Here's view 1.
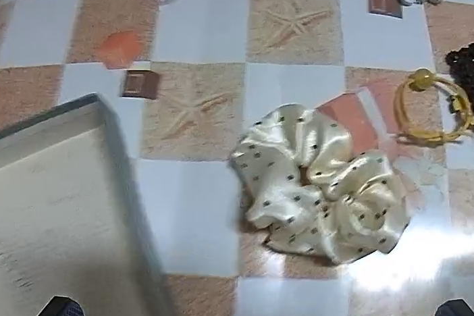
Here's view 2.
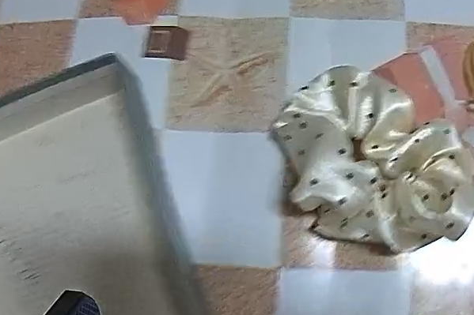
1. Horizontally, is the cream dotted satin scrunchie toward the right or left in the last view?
right
